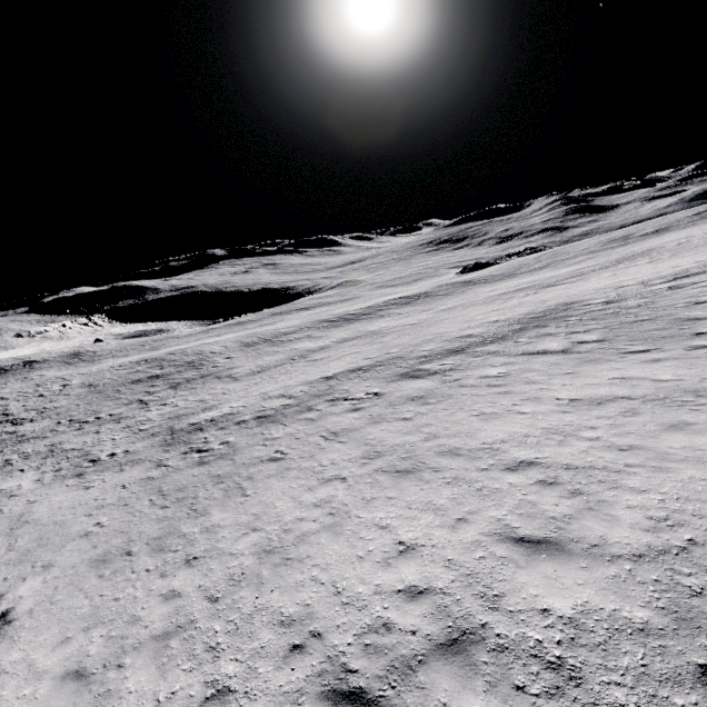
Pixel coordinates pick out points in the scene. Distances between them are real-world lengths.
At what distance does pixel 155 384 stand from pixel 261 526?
32809 millimetres

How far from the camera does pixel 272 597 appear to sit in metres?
7.45

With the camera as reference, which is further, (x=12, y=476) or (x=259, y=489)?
(x=12, y=476)

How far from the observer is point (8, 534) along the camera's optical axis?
1479 centimetres

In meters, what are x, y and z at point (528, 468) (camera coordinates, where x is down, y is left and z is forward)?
(2.98, -4.52, 9.19)

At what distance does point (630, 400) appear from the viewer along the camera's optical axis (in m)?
11.0

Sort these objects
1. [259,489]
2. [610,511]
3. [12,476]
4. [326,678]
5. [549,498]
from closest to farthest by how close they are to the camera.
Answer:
[326,678], [610,511], [549,498], [259,489], [12,476]

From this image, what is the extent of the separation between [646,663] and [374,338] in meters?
30.2

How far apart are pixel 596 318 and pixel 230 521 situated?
2098 centimetres

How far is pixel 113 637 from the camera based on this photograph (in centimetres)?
766

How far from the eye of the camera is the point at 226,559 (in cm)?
904

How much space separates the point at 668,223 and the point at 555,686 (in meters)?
67.2

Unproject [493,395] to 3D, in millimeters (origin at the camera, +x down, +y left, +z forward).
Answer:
(1659, -5520, 14064)

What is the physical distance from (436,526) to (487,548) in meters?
1.26

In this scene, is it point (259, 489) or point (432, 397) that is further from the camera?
point (432, 397)

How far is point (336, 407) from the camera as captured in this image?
1776cm

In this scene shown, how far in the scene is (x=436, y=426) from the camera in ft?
42.1

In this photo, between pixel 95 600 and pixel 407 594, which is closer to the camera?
pixel 407 594

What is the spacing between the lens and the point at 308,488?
11174mm

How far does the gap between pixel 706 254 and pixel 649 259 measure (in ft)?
17.6

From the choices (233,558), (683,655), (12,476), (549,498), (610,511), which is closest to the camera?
(683,655)

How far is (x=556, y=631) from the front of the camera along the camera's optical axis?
17.5ft

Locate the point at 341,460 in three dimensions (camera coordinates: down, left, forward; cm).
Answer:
(372, 40, 1232)
